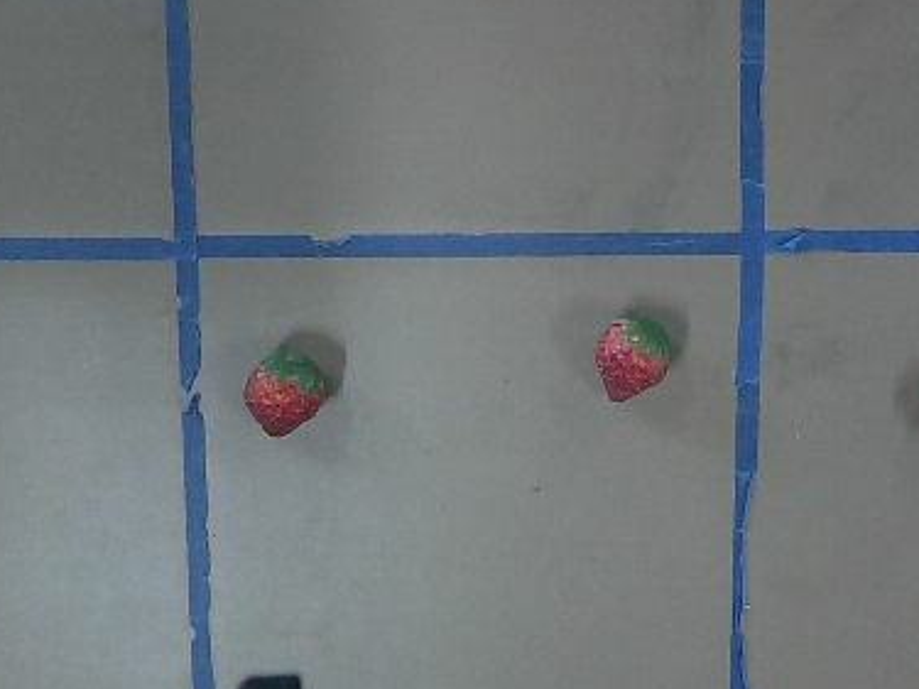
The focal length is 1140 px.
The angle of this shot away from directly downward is 12°.
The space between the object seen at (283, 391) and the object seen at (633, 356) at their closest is 0.11 metres.
